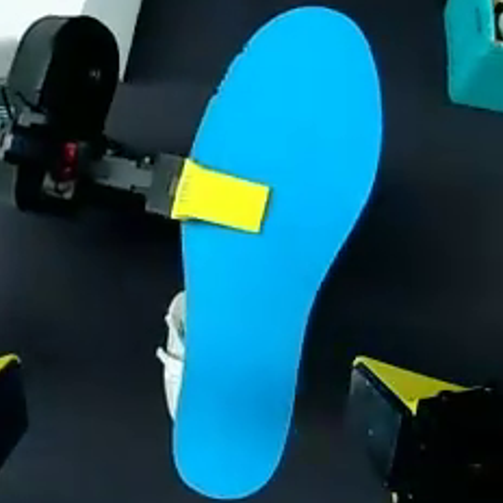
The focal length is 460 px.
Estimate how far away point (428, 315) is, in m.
0.44
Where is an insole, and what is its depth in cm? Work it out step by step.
Pixel: (293, 120)
Edges: (182, 223), (326, 272)
Size in the image = √((326 − 182)² + (272 − 223)²) = 152 px
Real size ≈ 7.1 cm
Distance = focal length × real size ÷ size in the image = 460 × 7.1 ÷ 152 = 21.5 cm
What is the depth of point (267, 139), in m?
0.21
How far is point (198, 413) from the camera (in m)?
0.22
